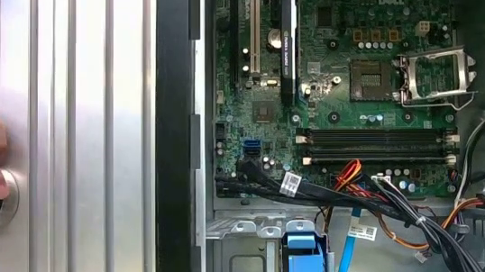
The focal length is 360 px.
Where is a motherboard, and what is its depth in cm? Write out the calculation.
Position in the image: (317, 33)
Opposite edges: (217, 76), (457, 78)
Span in pixels = √((457 - 217)² + (78 - 76)²) = 240 px
Actual span ≈ 24.1 cm
Distance from the camera = focal length · actual span / span in pixels = 360 · 24.1 / 240 = 36.1 cm
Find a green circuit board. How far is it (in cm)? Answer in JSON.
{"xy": [251, 112], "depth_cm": 36.2}
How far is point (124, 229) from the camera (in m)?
0.375
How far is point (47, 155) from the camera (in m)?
0.375
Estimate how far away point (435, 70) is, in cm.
36.5
